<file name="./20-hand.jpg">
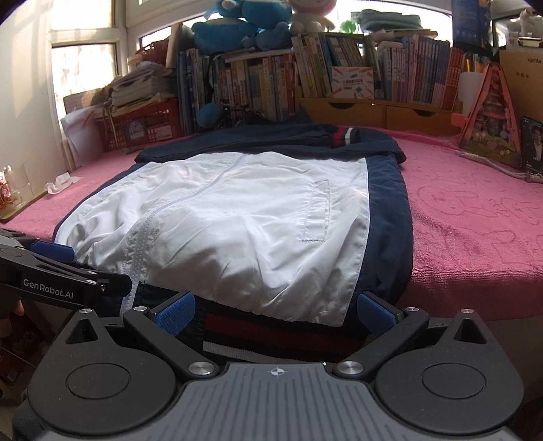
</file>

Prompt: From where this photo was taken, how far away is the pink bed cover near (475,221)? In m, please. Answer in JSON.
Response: {"result_m": 0.209}

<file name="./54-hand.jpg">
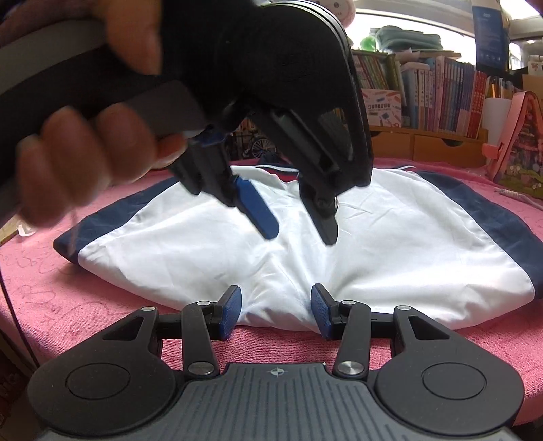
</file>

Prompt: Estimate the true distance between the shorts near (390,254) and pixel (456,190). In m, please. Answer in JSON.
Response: {"result_m": 0.150}

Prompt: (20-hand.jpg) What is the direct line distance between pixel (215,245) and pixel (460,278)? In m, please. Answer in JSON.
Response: {"result_m": 0.183}

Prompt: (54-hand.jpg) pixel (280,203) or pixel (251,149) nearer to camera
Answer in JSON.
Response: {"result": "pixel (280,203)"}

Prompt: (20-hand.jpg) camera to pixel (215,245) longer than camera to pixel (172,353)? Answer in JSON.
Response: {"result": true}

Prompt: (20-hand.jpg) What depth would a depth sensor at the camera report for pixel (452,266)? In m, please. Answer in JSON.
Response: {"result_m": 0.160}

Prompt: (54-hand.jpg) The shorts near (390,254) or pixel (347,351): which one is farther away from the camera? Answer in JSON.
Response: {"result": "shorts near (390,254)"}

